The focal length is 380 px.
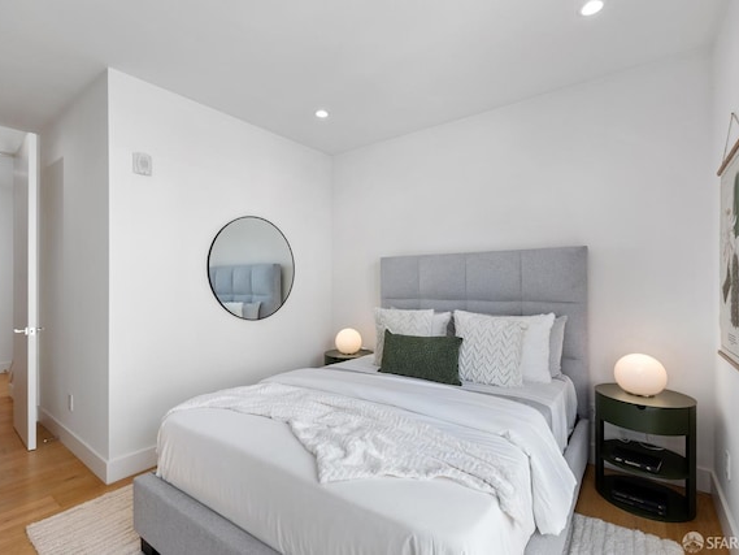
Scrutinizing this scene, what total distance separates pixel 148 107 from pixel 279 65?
1.01 metres

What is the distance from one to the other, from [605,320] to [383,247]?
1951 mm

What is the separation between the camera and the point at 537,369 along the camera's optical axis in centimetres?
251

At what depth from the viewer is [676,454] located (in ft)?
7.78

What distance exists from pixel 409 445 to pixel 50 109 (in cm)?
371

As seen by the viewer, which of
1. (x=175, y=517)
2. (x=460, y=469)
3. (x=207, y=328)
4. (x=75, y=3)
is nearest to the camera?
(x=460, y=469)

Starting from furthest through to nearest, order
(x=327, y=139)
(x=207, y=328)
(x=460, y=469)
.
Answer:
(x=327, y=139) → (x=207, y=328) → (x=460, y=469)

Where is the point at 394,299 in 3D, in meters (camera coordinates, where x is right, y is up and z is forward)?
(0.22, -0.21, 3.59)

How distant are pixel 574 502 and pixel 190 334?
2.70 metres

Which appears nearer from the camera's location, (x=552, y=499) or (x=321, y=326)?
(x=552, y=499)

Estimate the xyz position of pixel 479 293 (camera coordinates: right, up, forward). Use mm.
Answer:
(873, -125, 3093)

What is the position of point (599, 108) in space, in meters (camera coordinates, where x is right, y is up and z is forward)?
(1.58, 1.17, 2.72)

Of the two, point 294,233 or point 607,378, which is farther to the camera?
point 294,233

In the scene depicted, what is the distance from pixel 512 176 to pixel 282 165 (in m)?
2.08

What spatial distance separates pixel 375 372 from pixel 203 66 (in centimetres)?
236

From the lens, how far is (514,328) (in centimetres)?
253

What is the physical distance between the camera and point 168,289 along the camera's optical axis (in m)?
2.75

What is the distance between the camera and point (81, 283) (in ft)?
8.99

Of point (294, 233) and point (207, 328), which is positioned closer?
point (207, 328)

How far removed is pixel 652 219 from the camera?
2.54 metres

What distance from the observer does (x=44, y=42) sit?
214cm

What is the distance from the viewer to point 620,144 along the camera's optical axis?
2.64 m

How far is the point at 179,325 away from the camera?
9.24 feet
